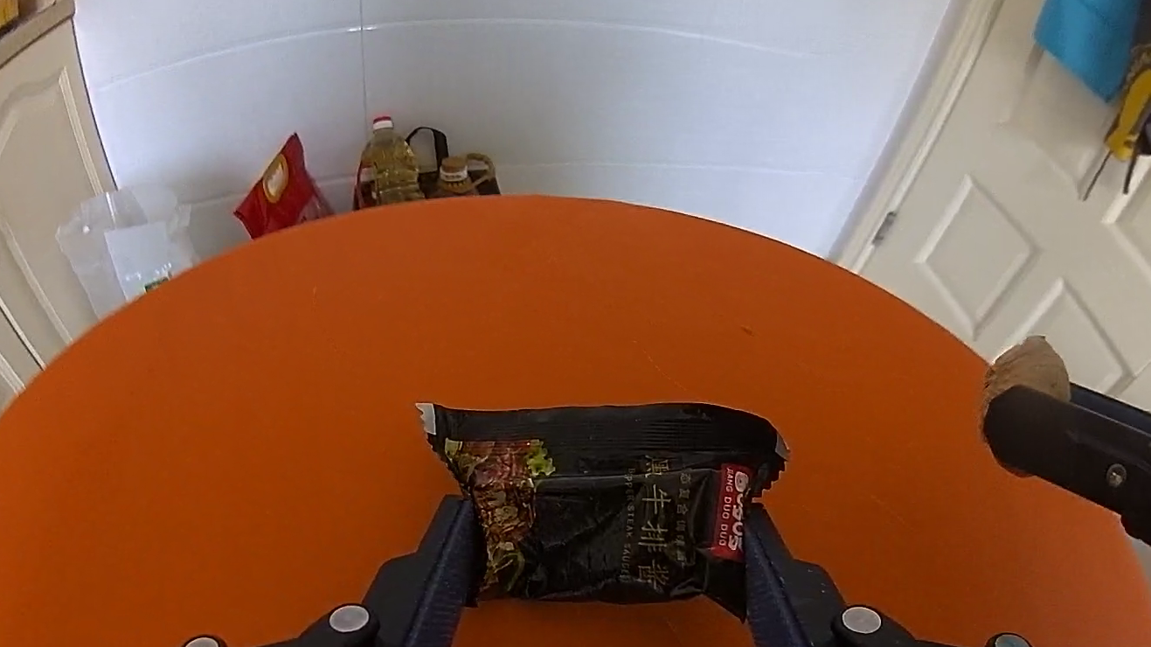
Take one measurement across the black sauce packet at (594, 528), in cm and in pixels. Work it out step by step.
Real span ~ 4.4 cm
Opposite edges: (589, 599), (604, 406)
Span in pixels = sqrt((604 - 589)**2 + (599 - 406)**2) = 194 px
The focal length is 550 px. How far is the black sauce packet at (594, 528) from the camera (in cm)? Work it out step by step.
Distance = focal length * real span / span in pixels = 550 * 4.4 / 194 = 12.5 cm
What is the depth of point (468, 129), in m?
0.841
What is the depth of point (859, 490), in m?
0.168
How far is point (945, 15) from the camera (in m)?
0.824
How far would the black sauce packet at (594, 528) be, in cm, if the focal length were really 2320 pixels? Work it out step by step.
Distance = focal length * real span / span in pixels = 2320 * 4.4 / 194 = 52.6 cm
